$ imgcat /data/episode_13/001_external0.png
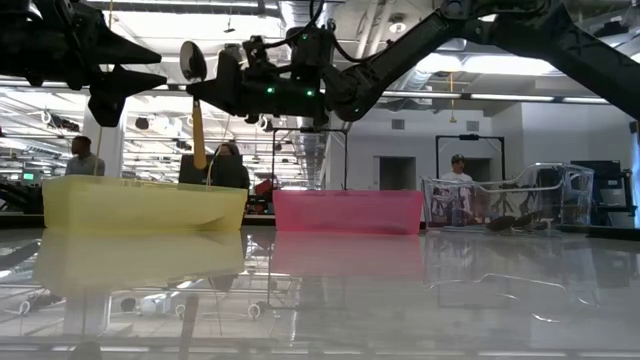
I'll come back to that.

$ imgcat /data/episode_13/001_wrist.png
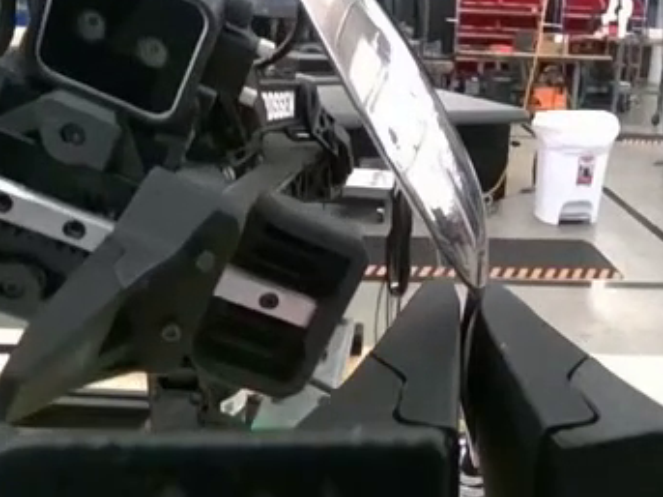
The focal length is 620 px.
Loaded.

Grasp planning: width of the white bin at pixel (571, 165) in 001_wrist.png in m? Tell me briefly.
Maybe 0.38 meters.

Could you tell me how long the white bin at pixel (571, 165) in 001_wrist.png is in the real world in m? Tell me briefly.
0.62 meters.

